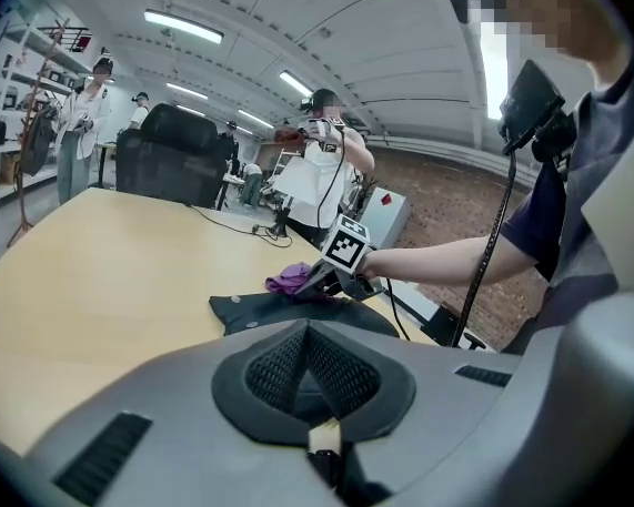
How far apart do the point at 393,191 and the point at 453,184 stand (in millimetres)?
1064

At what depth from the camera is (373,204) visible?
2.553 m

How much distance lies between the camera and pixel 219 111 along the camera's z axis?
3.884m

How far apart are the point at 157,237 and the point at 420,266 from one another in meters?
0.605

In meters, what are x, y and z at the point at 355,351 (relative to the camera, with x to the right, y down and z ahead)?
(0.019, 0.048, 0.076)

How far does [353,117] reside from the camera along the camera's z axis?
2872 mm

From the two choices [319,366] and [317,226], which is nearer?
[319,366]

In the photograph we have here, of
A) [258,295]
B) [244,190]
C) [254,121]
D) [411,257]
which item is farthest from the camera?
[254,121]

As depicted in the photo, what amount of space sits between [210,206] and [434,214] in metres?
3.030

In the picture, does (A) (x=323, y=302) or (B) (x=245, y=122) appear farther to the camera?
(B) (x=245, y=122)

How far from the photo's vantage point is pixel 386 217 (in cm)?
240.1

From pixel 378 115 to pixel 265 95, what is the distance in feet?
8.640

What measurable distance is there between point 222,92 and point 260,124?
153.0 cm

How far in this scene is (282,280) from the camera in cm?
38.0

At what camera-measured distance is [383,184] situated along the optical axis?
10.028 feet

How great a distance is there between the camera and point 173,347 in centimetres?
16.6

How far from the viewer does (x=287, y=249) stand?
0.672 m

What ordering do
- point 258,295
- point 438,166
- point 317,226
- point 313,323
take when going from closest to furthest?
point 313,323 → point 258,295 → point 317,226 → point 438,166

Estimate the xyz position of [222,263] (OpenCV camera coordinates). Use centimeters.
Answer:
(-23.7, 2.8, 38.6)

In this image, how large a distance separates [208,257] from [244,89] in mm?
4584

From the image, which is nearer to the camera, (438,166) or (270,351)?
(270,351)

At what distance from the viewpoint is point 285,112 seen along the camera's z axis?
136.69 inches

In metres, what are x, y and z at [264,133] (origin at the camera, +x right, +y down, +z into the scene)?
(-1.648, -3.859, 4.474)
